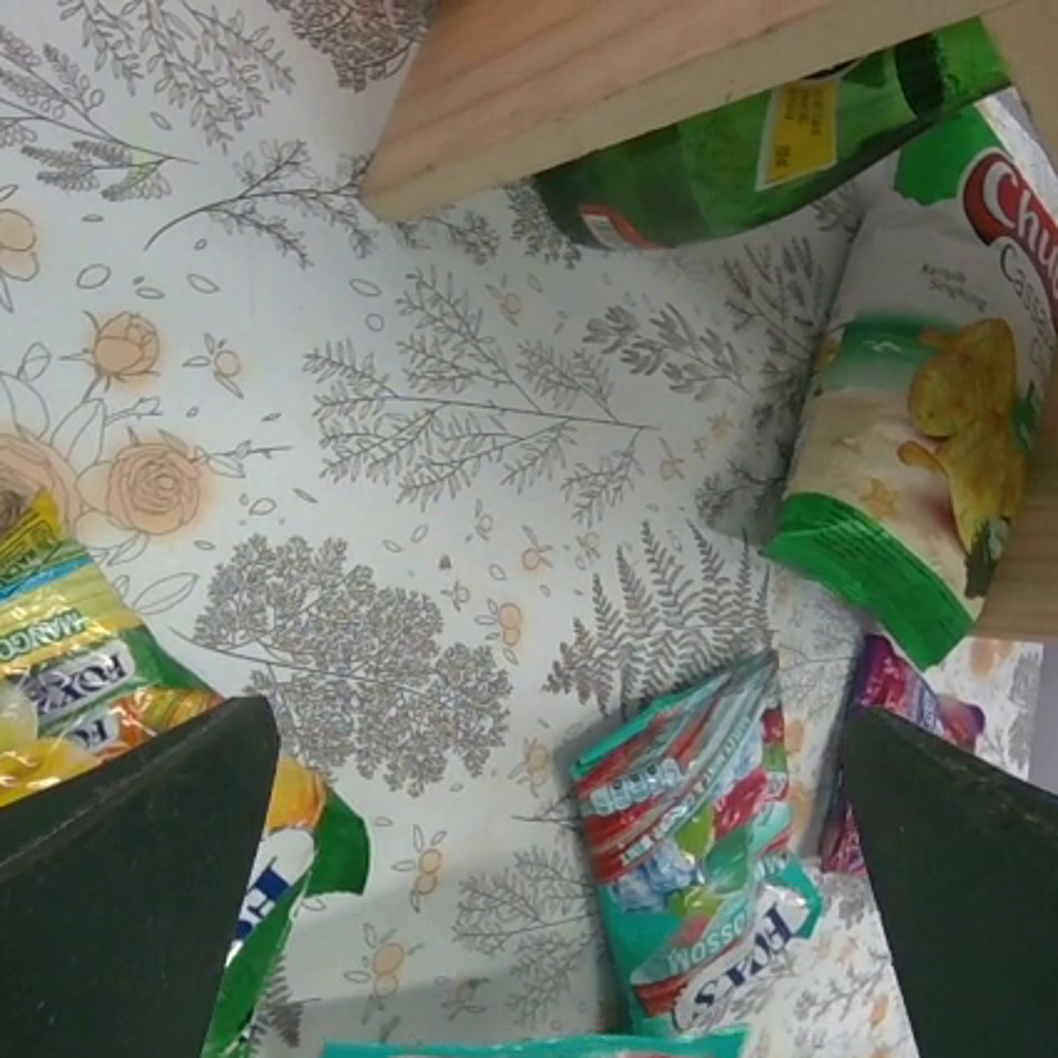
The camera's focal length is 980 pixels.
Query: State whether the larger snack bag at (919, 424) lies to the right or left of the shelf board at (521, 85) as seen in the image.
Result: Right.
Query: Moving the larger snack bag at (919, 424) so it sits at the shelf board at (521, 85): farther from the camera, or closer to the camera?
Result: Closer.
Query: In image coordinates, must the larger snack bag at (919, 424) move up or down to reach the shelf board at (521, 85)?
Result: Up.
